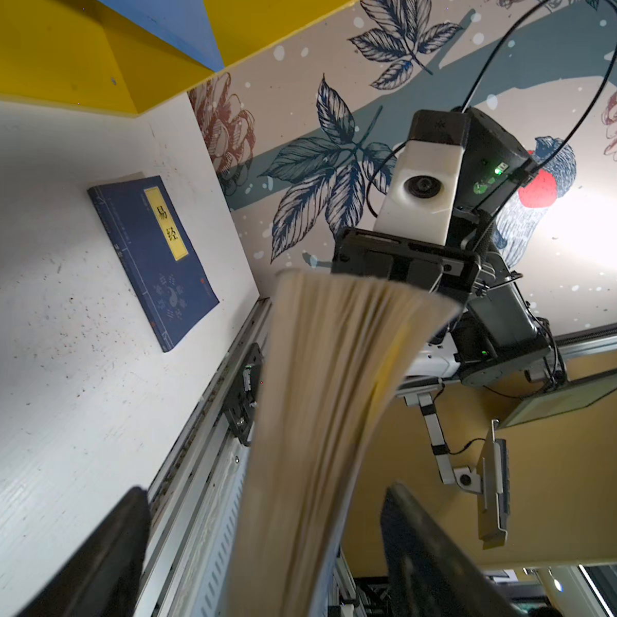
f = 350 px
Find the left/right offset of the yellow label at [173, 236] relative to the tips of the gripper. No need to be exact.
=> 119 mm to the left
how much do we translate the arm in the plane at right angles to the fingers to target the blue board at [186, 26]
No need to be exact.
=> 71 mm to the left and 159 mm up
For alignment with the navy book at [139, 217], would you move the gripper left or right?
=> Left
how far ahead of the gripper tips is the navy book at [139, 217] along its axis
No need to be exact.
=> 351 mm
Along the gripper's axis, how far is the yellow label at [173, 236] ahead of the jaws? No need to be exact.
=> 394 mm
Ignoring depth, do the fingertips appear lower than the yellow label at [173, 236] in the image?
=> Yes
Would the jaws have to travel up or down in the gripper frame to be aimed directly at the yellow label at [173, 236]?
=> Down
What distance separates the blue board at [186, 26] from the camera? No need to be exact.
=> 335 mm
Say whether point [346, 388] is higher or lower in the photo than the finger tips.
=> Higher
